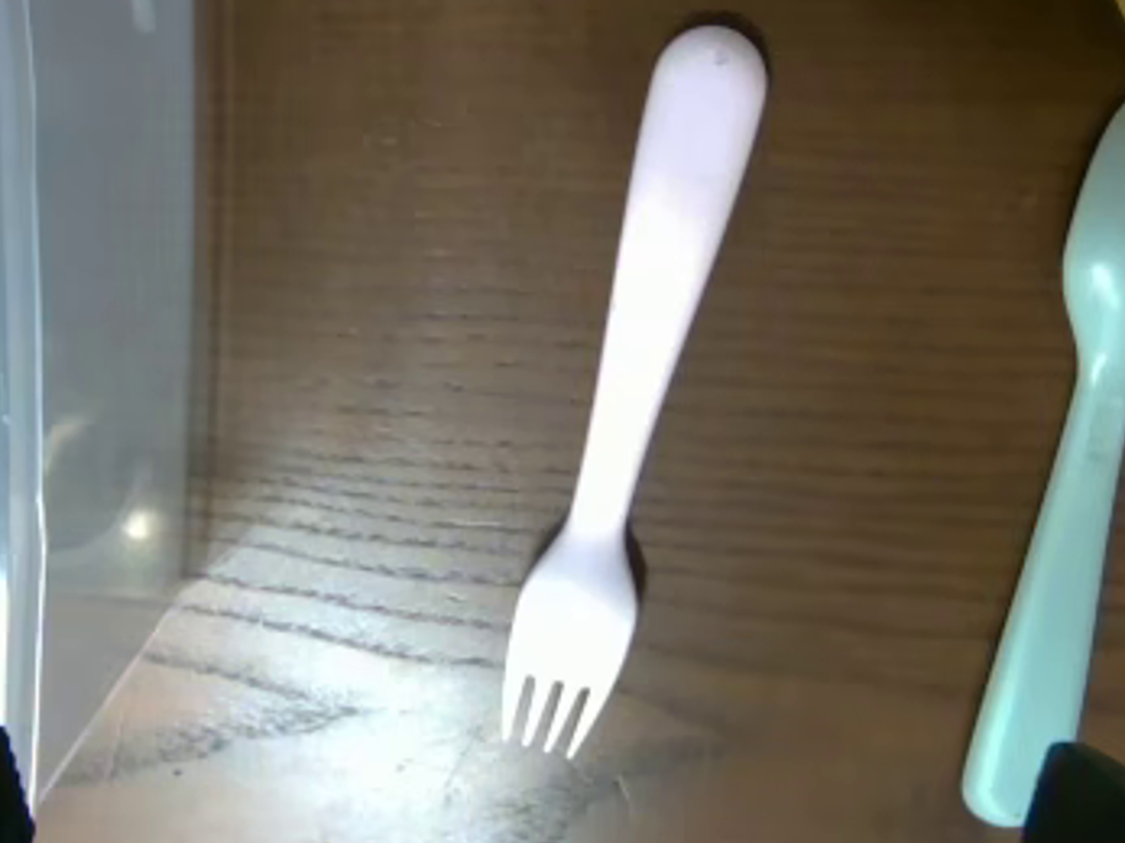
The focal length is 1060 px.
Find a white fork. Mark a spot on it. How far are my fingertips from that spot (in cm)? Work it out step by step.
Where the fingertips would meet: at (506, 820), depth ≈ 9.5 cm
White fork: at (572, 620), depth ≈ 22.4 cm
Ahead = object depth - fingertip depth = 22.4 - 9.5 = 12.9 cm
Right of the fingertips ≈ 1.4 cm
Down from the fingertips ≈ 0.5 cm
Straight-line distance = √(ahead² + right² + down²) = √(12.9² + 1.4² + 0.5²) = 13.0 cm
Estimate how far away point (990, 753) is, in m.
0.230
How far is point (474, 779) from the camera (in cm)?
24.5
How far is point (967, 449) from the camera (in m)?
0.218
